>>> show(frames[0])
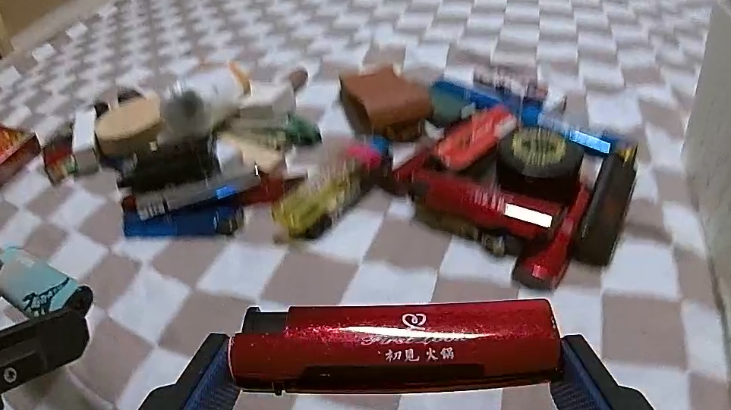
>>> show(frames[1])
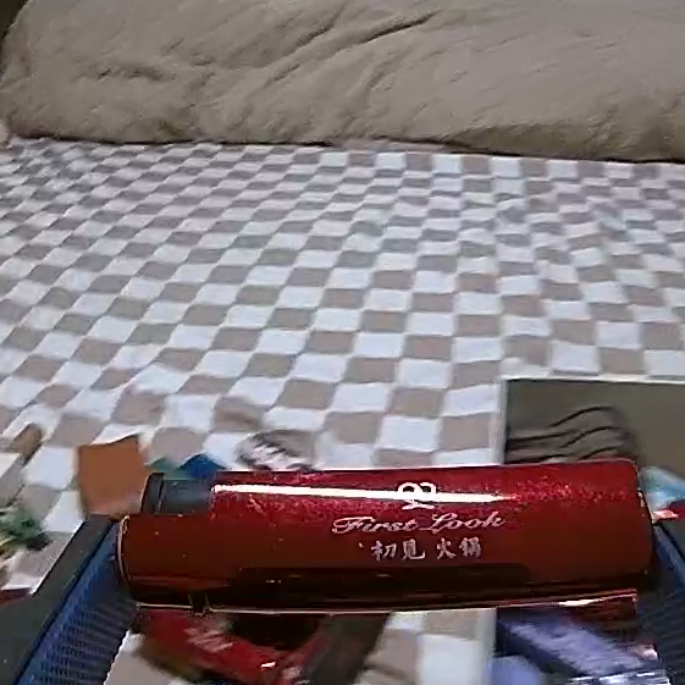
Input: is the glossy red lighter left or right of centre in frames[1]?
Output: right
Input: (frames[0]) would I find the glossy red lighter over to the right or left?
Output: right
